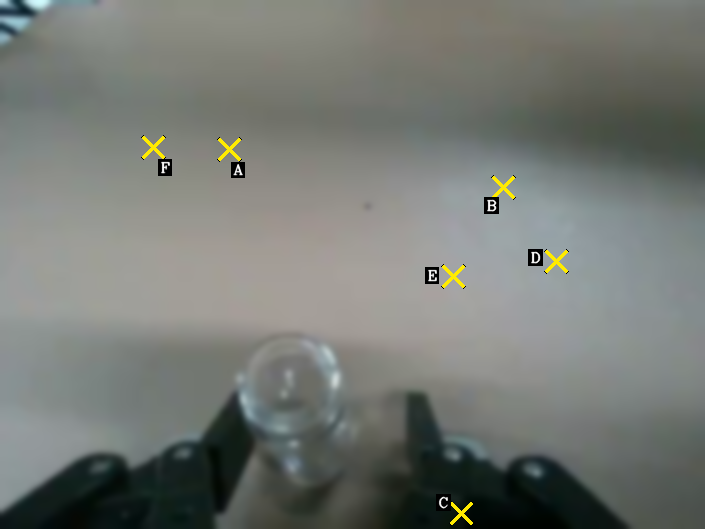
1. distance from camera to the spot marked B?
8.9 inches
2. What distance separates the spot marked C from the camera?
3.0 inches
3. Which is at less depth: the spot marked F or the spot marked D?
The spot marked D
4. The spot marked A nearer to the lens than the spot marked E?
No
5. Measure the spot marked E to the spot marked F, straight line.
7.5 inches
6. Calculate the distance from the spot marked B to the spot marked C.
7.3 inches
